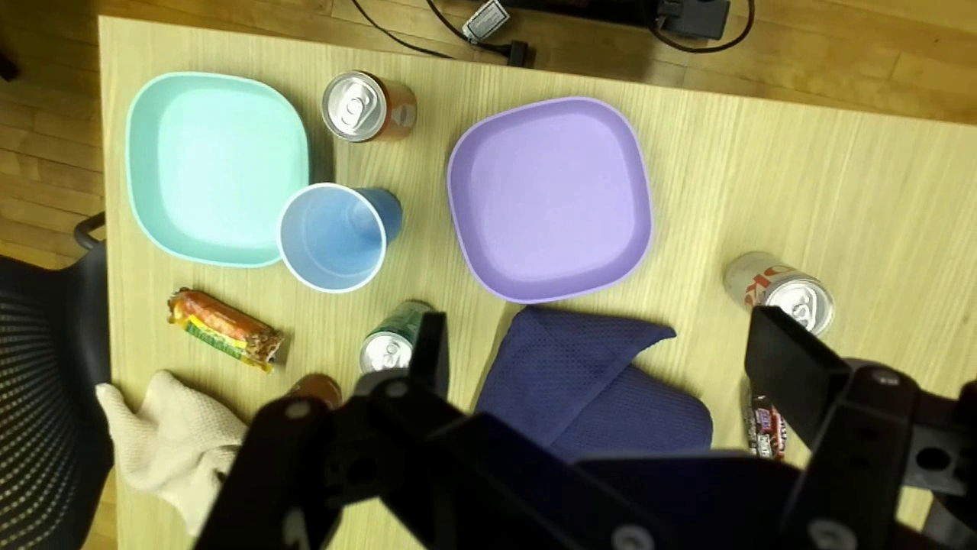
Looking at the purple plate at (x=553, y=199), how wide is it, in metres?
0.184m
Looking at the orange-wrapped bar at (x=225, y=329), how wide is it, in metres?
0.047m
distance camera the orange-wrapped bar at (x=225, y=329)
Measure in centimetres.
58.6cm
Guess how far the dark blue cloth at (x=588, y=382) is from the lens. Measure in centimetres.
54.5cm
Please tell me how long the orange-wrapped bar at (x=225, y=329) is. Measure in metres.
0.124m
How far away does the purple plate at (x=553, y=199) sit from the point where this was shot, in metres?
0.547m
